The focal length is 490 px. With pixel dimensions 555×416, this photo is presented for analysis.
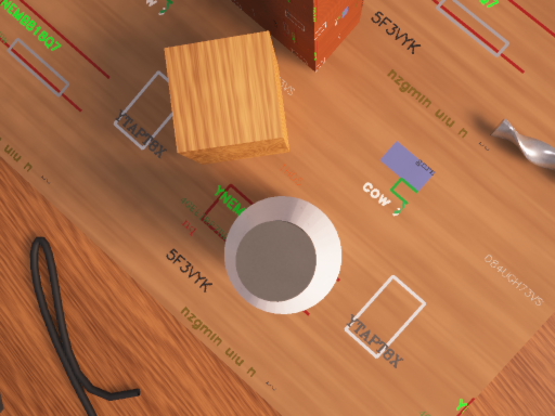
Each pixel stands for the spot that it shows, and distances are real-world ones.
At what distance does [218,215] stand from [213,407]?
0.114m

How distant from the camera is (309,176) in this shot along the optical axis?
28.4 cm

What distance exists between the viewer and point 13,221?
0.990ft

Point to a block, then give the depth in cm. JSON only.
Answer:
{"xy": [227, 99], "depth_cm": 23.6}

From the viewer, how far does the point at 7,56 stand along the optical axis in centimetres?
30.2

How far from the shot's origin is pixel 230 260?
0.683ft

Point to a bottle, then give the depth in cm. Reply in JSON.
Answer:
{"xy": [282, 255], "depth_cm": 18.1}

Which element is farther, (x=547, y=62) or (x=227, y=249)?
(x=547, y=62)

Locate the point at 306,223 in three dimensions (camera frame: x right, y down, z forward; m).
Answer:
(0.012, 0.006, 0.199)

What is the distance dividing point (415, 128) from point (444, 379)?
0.469ft

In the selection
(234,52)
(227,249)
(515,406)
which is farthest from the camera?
(515,406)

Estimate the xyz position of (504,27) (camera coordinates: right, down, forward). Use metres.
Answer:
(0.128, -0.102, 0.277)

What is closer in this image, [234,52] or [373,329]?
[234,52]

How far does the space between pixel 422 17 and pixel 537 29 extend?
0.209 feet

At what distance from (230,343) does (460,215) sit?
0.496 feet

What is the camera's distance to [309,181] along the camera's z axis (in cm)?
28.4

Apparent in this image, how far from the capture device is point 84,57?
0.298 metres

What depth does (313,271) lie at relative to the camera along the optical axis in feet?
0.589

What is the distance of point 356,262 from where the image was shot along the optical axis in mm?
281
